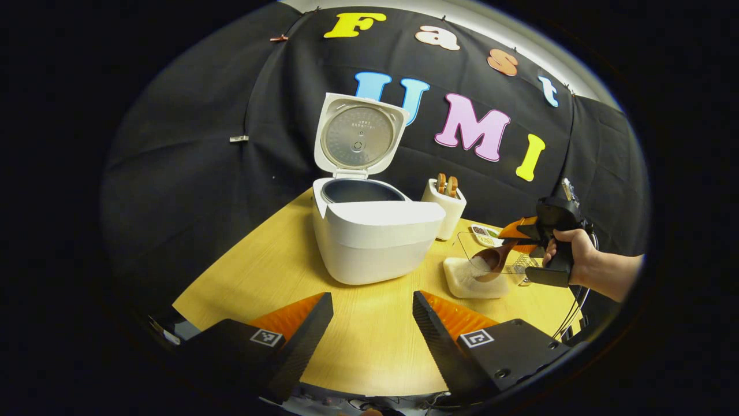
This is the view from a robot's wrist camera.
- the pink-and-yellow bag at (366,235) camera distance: Not in the image.
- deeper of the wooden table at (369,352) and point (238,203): Point (238,203).
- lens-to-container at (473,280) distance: 0.370 m.
